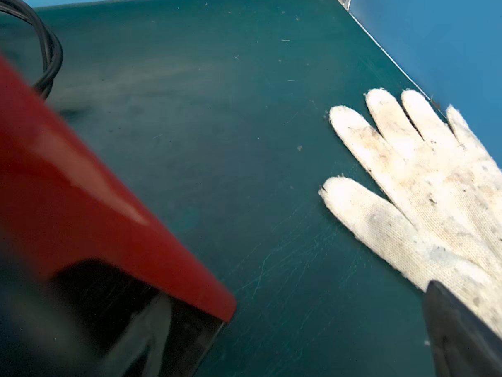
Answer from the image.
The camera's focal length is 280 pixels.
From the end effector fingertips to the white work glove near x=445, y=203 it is 17.7 centimetres.
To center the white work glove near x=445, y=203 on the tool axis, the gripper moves 12.2 centimetres to the right and 4.5 centimetres down.
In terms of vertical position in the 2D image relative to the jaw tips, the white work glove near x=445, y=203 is further up.
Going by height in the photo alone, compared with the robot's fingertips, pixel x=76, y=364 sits lower.
